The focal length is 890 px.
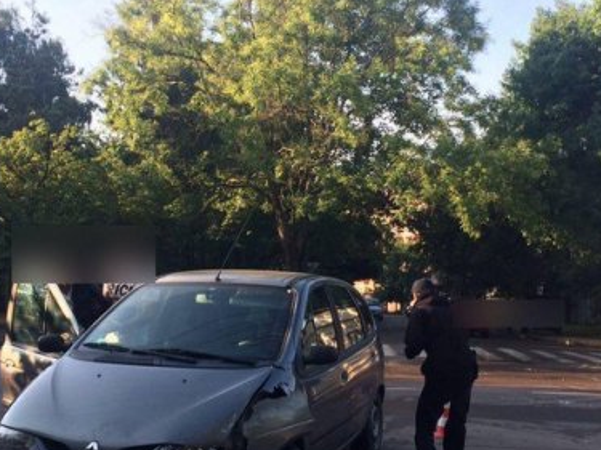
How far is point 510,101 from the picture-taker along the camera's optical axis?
1341 inches

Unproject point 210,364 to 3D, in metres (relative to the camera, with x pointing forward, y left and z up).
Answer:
(5.71, 0.58, -0.90)

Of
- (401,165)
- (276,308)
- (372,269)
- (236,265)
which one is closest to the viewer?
(276,308)

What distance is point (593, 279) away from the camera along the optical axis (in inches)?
1557

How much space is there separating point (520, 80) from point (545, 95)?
127 cm

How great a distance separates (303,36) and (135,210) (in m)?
7.21

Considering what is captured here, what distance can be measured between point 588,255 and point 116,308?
30.0m

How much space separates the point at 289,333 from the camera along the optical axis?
242 inches

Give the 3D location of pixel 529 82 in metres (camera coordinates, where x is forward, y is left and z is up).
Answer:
(35.46, -9.03, 5.60)

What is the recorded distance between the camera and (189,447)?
15.8ft

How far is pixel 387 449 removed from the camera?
8.81m

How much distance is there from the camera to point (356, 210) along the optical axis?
2815cm

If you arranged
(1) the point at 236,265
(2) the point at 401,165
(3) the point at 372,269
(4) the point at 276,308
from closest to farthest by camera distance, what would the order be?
(4) the point at 276,308, (2) the point at 401,165, (1) the point at 236,265, (3) the point at 372,269

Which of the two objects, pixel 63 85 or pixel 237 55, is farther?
pixel 63 85

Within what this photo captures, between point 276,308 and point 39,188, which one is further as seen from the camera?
point 39,188

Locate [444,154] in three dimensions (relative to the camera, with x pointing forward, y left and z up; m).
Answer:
(24.35, -3.92, 1.91)

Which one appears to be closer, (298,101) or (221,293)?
(221,293)

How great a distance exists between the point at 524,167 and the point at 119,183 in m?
11.6

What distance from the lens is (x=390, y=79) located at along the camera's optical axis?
24.6 meters

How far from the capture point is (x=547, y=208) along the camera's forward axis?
32.0 meters

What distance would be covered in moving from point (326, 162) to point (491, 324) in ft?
31.9

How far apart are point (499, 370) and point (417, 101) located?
9.60 meters

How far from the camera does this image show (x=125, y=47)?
27.4 meters
